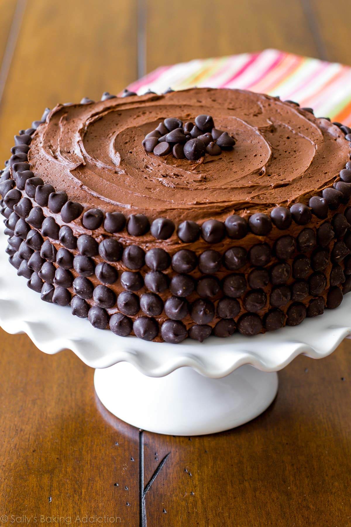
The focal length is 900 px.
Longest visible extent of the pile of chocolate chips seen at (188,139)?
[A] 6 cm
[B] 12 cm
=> [A] 6 cm
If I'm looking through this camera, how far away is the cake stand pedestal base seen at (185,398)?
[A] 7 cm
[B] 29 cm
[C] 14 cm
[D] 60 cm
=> [D] 60 cm
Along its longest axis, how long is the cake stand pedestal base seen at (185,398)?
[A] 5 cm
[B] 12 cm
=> [B] 12 cm
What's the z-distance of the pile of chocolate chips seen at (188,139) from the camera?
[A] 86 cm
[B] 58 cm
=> [B] 58 cm
